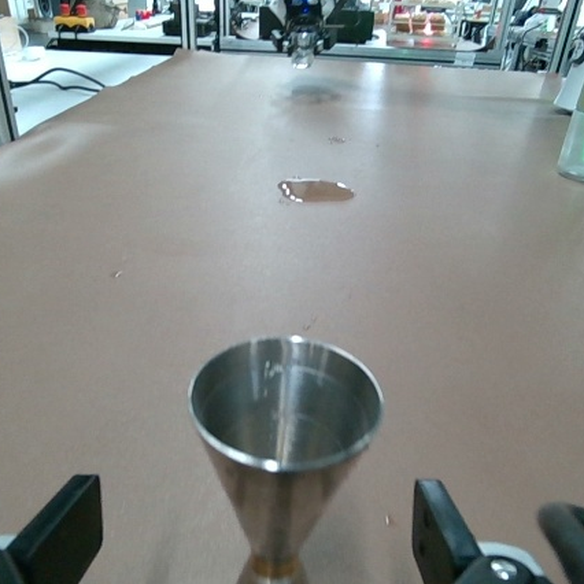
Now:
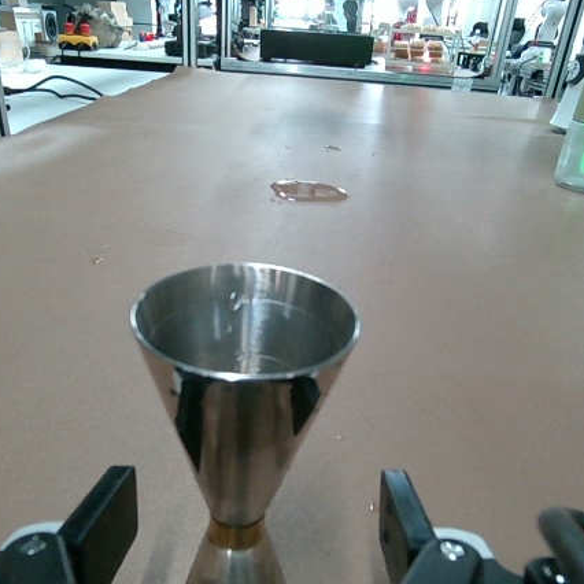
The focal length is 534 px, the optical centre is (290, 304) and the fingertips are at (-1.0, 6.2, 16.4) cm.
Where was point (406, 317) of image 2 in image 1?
[414, 325]
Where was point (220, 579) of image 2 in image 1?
out of view
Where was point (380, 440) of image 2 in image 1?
[393, 453]
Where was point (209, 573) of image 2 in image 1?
out of view
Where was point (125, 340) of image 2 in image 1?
[148, 359]
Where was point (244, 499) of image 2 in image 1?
[284, 543]
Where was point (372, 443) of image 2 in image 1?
[385, 457]
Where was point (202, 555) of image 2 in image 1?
[241, 582]
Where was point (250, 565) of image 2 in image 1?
out of view
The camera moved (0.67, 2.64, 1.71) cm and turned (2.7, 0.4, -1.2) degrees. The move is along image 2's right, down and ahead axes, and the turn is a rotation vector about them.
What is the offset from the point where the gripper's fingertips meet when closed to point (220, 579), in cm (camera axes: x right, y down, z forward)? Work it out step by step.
Match in image 1: out of view, so can't triangulate
Estimated depth ≈ 14.6 cm
Right of the camera = (x - centre x) × depth / focal length = (220 - 290) × 14.6 / 534 = -1.9 cm
Down from the camera = (y - centre y) × depth / focal length = (579 - 304) × 14.6 / 534 = 7.5 cm
From the fingertips = (right, down, depth) - fingertips = (-1.9, 7.5, 14.6) - (-1.0, 6.2, 16.4) = (-0.9, 1.3, -1.8) cm
Between the fingers? maybe
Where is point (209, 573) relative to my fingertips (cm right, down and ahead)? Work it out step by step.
Match in image 1: out of view, so can't triangulate
Estimated depth ≈ 14.8 cm
Right of the camera = (x - centre x) × depth / focal length = (209 - 290) × 14.8 / 534 = -2.2 cm
Down from the camera = (y - centre y) × depth / focal length = (573 - 304) × 14.8 / 534 = 7.5 cm
From the fingertips = (right, down, depth) - fingertips = (-2.2, 7.5, 14.8) - (-1.0, 6.2, 16.4) = (-1.2, 1.3, -1.6) cm
Between the fingers? maybe
